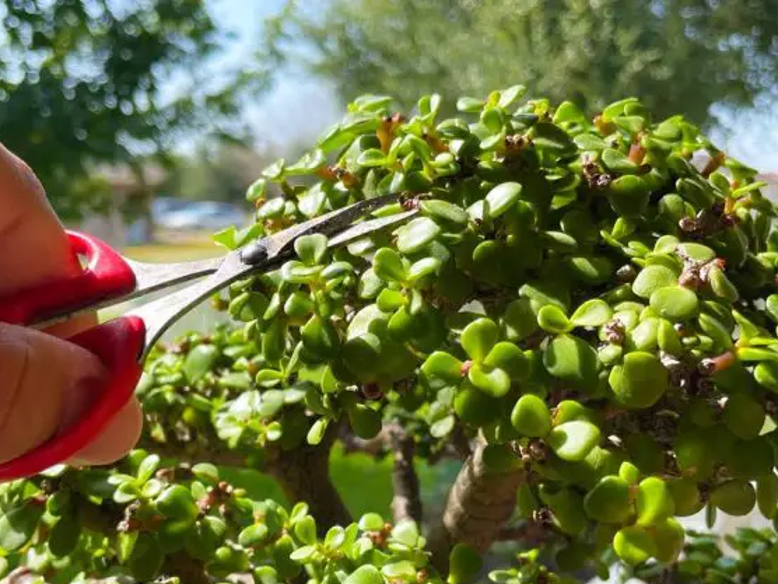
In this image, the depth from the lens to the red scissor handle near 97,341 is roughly 30.3 centimeters.
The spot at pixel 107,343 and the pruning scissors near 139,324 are 0.8 centimeters apart.
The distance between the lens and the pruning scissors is 30.3 centimeters.
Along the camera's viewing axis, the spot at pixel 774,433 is 27.5 centimeters out.
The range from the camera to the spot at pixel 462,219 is 28.9 centimeters.
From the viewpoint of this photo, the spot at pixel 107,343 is 30.1 centimeters away.
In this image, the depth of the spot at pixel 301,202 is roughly 34.5 centimeters.
